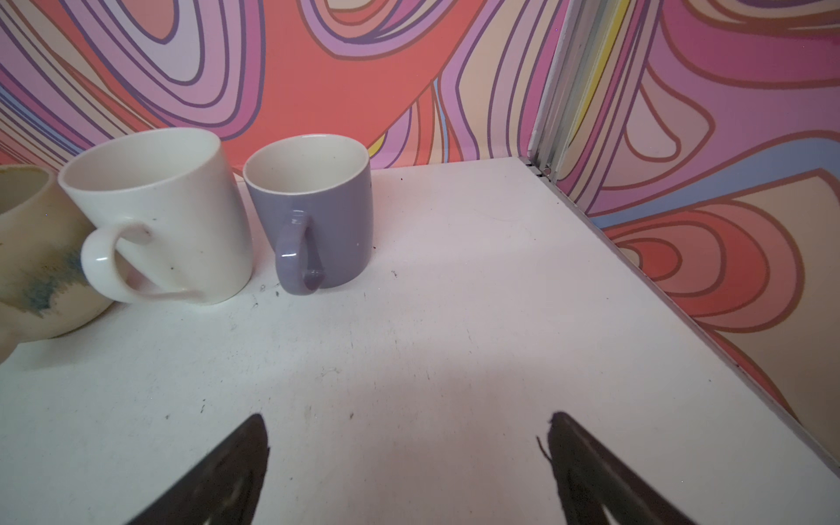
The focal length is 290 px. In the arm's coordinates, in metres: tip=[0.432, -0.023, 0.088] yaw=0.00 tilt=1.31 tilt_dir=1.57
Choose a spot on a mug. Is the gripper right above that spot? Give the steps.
Mug: pixel (307, 176)
Spot straight below the gripper: (401, 495)
Offset right in the picture ≈ -0.078 m
Offset up in the picture ≈ 0.196 m
Picture right, in the arm's axes = (cos(yaw), sin(yaw)) = (cos(0.00), sin(0.00)) = (1.000, 0.000)
Picture up, in the arm's axes = (-sin(yaw), cos(yaw)) = (0.000, 1.000)
Move = offset right × picture right + offset up × picture up = -0.078 × (1.000, 0.000) + 0.196 × (0.000, 1.000) = (-0.078, 0.196) m
Target = tip + move = (0.432, -0.023) + (-0.078, 0.196) = (0.354, 0.173) m
Distance to move = √((-0.078)² + 0.196²) = 0.211 m
Lined up (within 0.02 m)? 0.211 ≥ 0.02, so no
